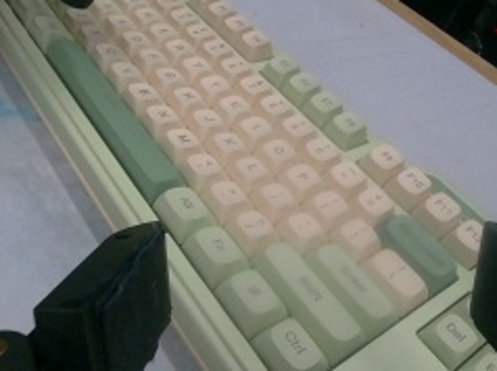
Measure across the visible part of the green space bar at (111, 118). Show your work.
True size ≈ 1.7 cm
Endpoints: (96, 129), (126, 108)
Size in the image = √((126 − 96)² + (129 − 108)²) = 37 px
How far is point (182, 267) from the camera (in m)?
0.17
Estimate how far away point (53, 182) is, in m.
0.21
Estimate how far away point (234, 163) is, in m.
0.20
